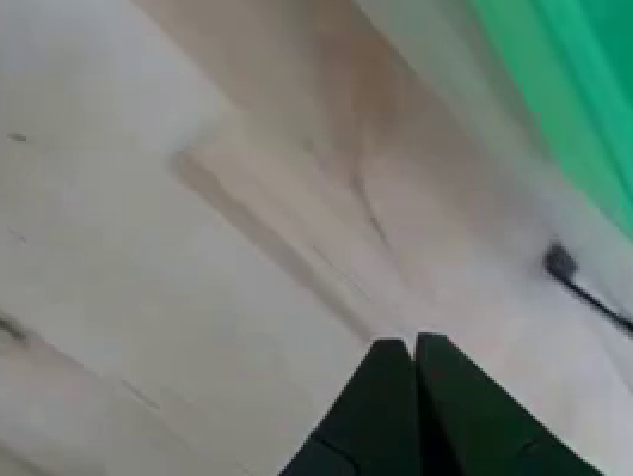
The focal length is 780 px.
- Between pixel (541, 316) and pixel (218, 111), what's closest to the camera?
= pixel (218, 111)
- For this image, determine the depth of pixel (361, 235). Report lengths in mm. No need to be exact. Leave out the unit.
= 212
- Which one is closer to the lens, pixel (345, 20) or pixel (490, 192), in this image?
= pixel (345, 20)
